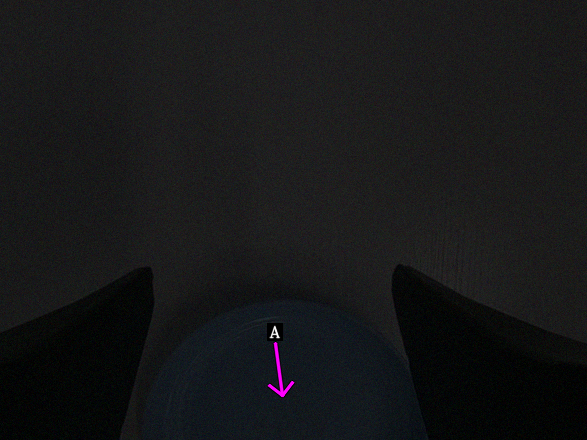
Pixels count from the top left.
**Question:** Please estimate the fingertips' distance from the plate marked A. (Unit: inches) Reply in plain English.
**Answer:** The plate marked A is 7.5 in away.

